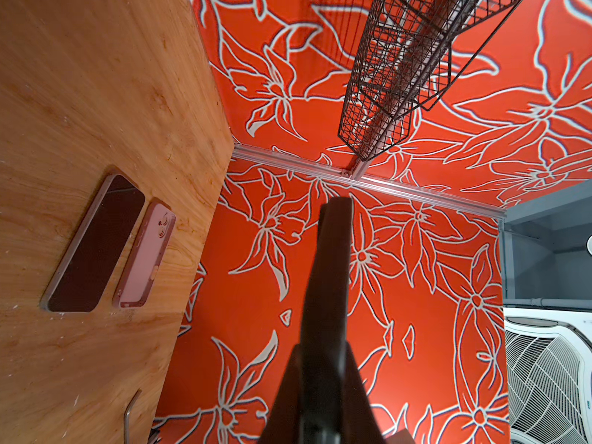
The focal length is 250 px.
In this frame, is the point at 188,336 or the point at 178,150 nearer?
the point at 178,150

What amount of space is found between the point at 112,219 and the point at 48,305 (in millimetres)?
98

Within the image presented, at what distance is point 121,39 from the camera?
0.920ft

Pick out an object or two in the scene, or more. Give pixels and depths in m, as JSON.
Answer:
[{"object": "phone", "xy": [98, 248], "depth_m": 0.309}]

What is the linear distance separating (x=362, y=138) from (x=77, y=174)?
558 mm

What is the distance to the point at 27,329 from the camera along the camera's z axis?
0.840ft

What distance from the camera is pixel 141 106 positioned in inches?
13.16

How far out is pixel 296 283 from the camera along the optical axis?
2.456ft

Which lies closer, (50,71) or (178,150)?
(50,71)

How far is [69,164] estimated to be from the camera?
0.257 metres

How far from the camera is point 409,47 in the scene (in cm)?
38.4

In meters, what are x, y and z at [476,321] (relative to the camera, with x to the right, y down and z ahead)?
(0.561, 0.289, 0.742)

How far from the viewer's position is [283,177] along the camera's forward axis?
0.827 meters

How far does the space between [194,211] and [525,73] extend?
671mm

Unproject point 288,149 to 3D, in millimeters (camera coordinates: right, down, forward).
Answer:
(-19, -215, 779)

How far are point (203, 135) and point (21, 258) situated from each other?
0.361 m

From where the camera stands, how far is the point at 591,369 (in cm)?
132.9

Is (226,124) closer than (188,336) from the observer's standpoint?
Yes
